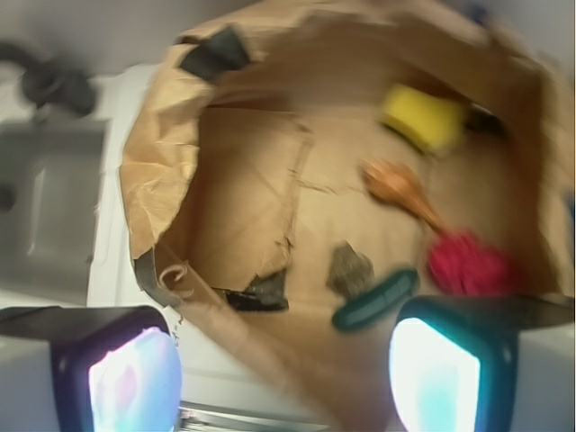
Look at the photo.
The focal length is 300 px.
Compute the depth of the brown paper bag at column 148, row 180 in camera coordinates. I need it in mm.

around 148 mm

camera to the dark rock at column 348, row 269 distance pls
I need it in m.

around 0.213 m

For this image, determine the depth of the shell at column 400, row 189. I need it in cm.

around 21.9 cm

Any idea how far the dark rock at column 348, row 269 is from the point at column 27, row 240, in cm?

around 32.2 cm

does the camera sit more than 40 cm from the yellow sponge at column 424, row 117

no

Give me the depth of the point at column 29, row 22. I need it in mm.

around 214 mm

